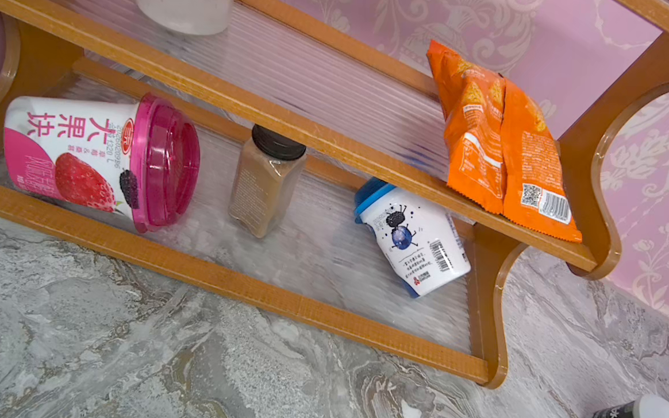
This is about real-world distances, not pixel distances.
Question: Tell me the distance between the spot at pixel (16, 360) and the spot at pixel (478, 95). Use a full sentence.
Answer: The distance separating the spot at pixel (16, 360) and the spot at pixel (478, 95) is roughly 352mm.

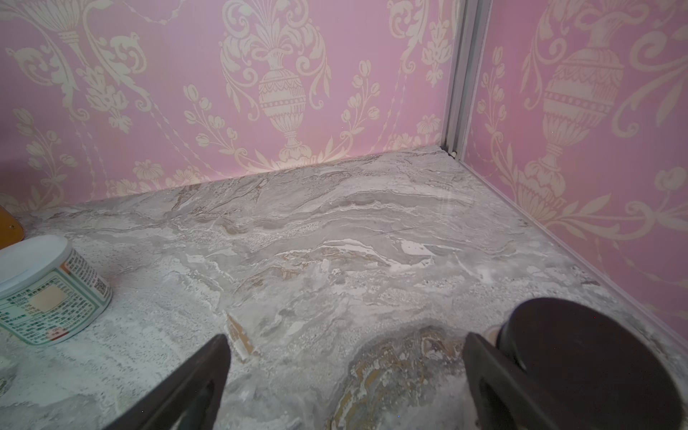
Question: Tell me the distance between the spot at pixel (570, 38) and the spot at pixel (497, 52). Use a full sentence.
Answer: The distance separating the spot at pixel (570, 38) and the spot at pixel (497, 52) is roughly 115mm.

